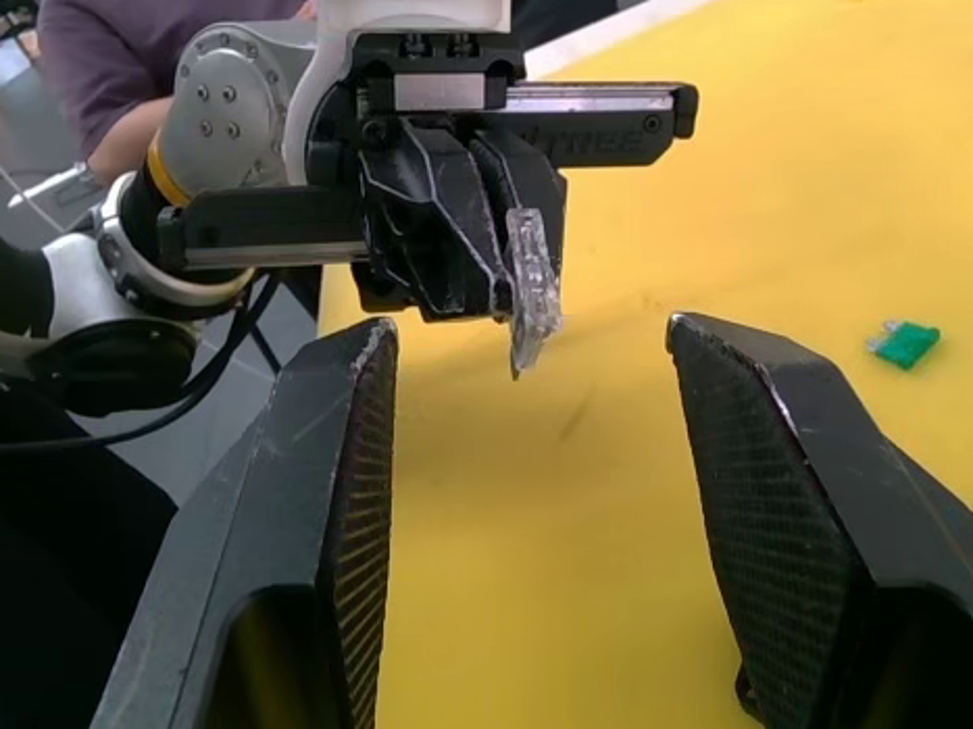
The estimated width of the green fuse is 19 mm.
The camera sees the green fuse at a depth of 276 mm.
